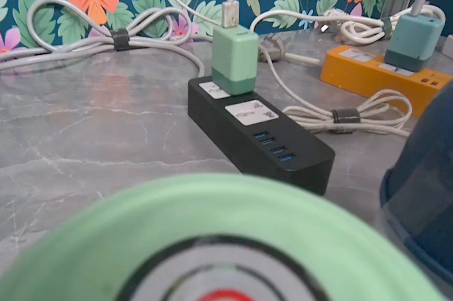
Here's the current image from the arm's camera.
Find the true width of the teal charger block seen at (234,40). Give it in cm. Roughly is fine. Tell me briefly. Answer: The real-world width of the teal charger block seen at (234,40) is close to 4 cm.
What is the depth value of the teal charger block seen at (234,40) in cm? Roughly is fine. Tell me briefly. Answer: The teal charger block seen at (234,40) lies at roughly 27 cm from the camera.
